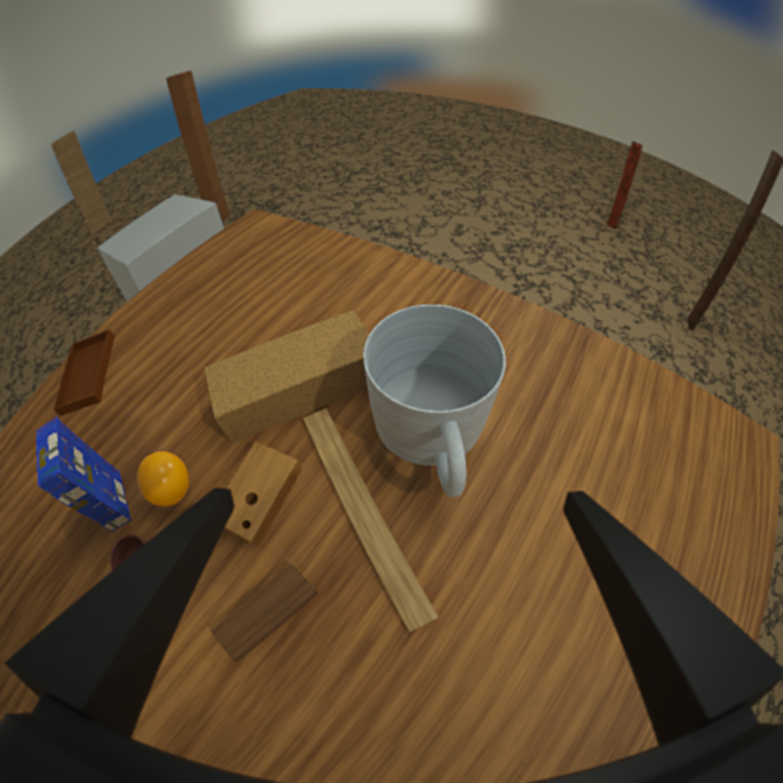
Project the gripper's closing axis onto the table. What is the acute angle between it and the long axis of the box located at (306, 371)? 27°.
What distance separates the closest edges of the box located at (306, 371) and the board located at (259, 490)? 0.6 inches.
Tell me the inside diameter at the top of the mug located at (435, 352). 3.3 inches.
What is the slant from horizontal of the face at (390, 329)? 90°.
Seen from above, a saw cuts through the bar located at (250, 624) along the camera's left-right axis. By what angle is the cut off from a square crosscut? 47°.
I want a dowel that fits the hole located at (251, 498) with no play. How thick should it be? 0.4 inches.
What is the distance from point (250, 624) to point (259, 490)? 3.5 inches.
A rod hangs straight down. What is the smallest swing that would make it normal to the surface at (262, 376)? 0°.
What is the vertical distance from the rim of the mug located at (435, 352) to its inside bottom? 2.6 inches.
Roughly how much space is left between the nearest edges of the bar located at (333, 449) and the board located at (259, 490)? 0.6 inches.
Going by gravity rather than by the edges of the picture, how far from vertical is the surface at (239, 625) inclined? 90°.
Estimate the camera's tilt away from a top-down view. 36°.
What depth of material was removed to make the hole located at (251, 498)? 0.5 inches.
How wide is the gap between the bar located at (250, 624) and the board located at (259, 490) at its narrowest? 1.0 inches.
